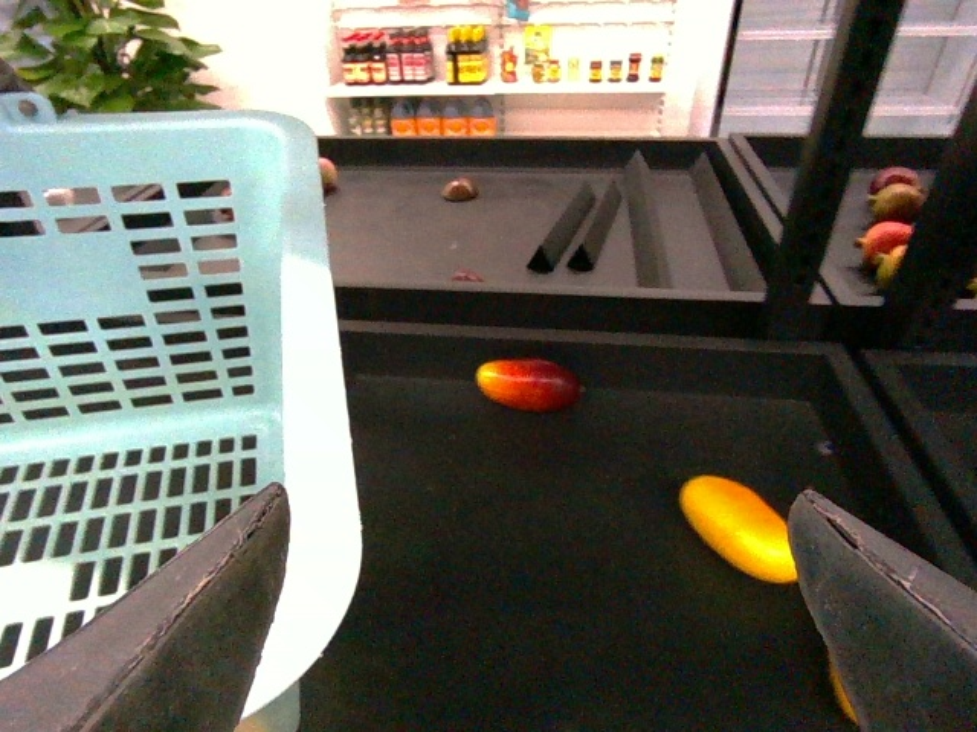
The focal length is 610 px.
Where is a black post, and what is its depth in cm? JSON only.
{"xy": [825, 153], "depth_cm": 63.9}
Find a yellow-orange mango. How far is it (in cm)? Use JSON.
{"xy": [736, 526], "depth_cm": 53.1}
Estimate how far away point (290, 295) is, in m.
0.22
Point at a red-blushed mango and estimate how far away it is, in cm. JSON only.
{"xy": [527, 383], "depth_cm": 72.6}
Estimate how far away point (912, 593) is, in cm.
7.5
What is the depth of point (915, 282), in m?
0.70
